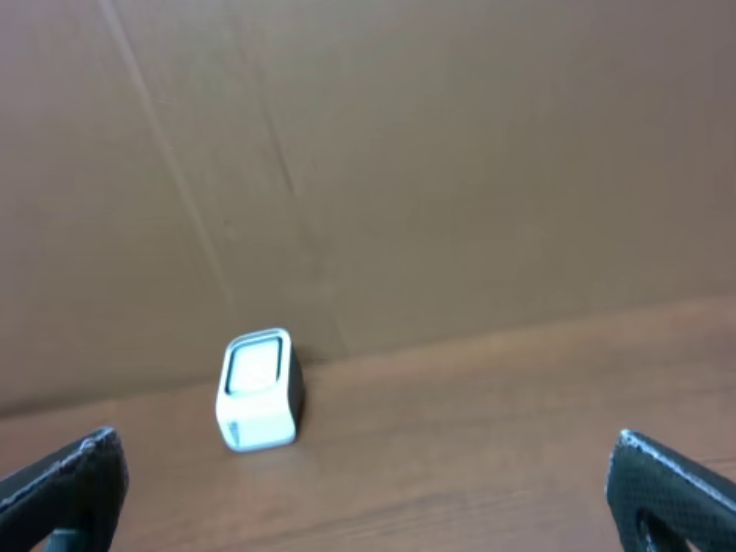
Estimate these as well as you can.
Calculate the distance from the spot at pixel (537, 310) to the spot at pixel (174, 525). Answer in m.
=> 0.507 meters
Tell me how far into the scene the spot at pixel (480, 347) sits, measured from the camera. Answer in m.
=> 0.662 meters
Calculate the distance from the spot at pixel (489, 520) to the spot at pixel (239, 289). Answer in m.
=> 0.444 meters
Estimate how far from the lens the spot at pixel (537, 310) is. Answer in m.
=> 0.671 meters
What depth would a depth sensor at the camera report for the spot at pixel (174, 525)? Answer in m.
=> 0.522 meters
